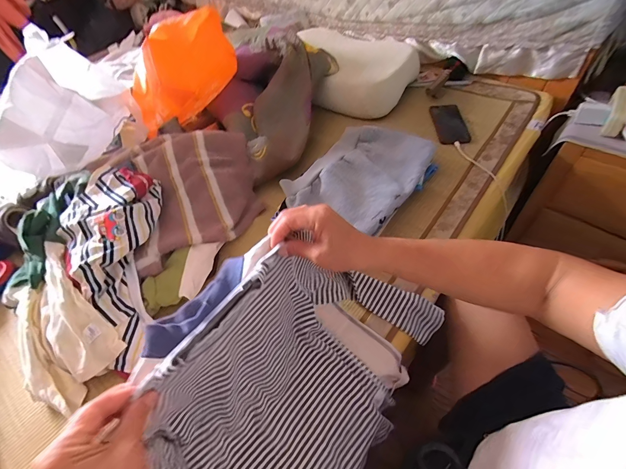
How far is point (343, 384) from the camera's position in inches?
18.22

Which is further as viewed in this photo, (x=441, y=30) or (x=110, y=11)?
(x=110, y=11)

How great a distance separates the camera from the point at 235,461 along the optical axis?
0.40m

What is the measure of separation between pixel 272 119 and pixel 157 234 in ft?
1.42

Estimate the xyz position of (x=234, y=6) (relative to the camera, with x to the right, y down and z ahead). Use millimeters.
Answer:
(-358, -1044, 1414)

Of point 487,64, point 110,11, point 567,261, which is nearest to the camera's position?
point 567,261

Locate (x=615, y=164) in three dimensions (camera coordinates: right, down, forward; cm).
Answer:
(70.4, -16.4, 72.1)

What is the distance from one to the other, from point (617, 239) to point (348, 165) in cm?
71.4

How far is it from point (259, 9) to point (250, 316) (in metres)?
1.44

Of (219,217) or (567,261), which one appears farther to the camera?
(219,217)

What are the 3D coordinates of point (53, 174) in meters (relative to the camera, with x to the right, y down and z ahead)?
(-0.599, -0.138, 0.714)

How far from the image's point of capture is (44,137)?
2.161ft

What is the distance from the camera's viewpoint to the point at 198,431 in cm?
39.3

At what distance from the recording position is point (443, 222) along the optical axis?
654 mm

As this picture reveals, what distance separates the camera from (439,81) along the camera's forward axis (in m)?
0.96

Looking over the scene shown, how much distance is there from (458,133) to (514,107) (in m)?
0.19

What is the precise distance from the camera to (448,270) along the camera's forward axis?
1.198 ft

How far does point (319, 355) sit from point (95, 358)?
0.35m

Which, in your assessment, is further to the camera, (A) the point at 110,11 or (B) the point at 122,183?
(A) the point at 110,11

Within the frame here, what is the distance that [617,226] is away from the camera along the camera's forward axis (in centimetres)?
76.8

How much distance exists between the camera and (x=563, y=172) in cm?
78.0

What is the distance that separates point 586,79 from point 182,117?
1101mm

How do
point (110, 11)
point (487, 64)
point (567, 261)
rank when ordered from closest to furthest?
point (567, 261)
point (487, 64)
point (110, 11)
